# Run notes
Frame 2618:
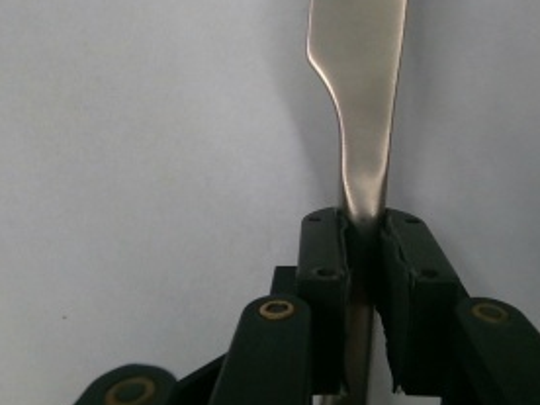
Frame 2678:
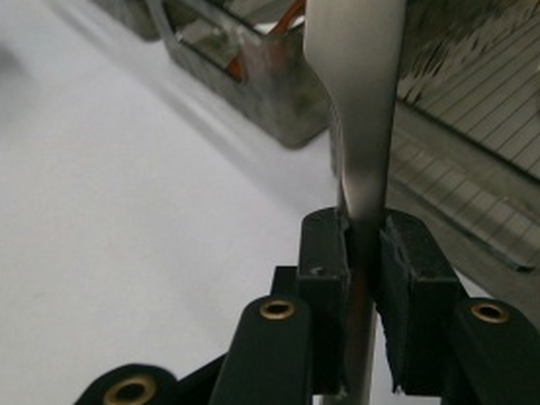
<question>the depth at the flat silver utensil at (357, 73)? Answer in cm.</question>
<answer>The depth is 7.6 cm.</answer>
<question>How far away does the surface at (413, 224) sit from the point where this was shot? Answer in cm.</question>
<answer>Its depth is about 8.7 cm.</answer>
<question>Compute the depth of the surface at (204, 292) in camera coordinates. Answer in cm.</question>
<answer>Around 20.9 cm.</answer>
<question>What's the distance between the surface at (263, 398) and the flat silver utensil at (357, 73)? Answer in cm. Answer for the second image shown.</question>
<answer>5.6 cm</answer>
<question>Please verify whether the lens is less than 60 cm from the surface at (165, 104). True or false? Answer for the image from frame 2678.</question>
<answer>True.</answer>
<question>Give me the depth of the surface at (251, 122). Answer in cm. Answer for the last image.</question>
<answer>Roughly 27.6 cm from the viewpoint.</answer>
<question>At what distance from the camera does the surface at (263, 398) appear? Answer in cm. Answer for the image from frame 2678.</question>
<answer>Depth: 5.1 cm.</answer>
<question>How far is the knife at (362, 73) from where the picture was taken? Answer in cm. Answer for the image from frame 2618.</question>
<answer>7.9 cm, roughly.</answer>
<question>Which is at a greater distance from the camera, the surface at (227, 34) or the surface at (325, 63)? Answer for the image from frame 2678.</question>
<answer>The surface at (227, 34) lies farther out.</answer>
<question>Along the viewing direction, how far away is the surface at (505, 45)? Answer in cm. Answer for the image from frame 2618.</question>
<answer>Maybe 11.0 cm.</answer>
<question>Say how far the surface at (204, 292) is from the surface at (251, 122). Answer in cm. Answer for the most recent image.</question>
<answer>The distance is about 11.8 cm.</answer>
